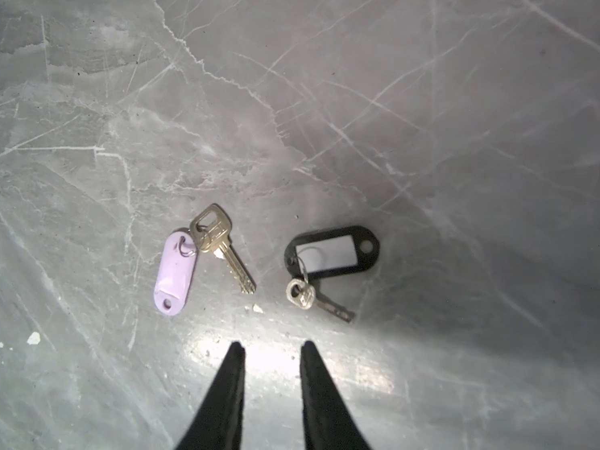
The vector from the black-framed white-label tag near (331, 252) to the silver key near (210, 236) has a length of 2.7 in.
The length of the black-framed white-label tag near (331, 252) is about 1.9 in.
The scene depth at the lilac tag near (178, 257) is 6.4 in.
A ruler laid along the lilac tag near (178, 257) would read about 1.9 in.
In camera coordinates, the silver key near (210, 236) has a depth of 6.2 in.
To fit around the lilac tag near (178, 257), the fingers should spread 0.8 in.
Looking through the camera, the black-framed white-label tag near (331, 252) is about 5.5 in away.
